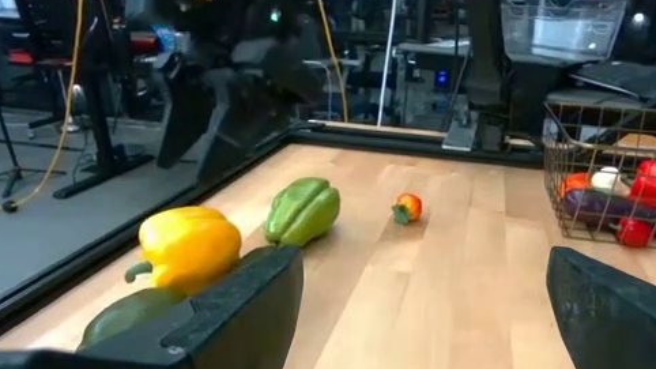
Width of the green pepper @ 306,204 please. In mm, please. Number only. 87
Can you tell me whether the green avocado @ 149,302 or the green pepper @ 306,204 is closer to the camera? green avocado
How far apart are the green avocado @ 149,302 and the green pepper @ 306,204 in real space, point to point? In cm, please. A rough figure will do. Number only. 19
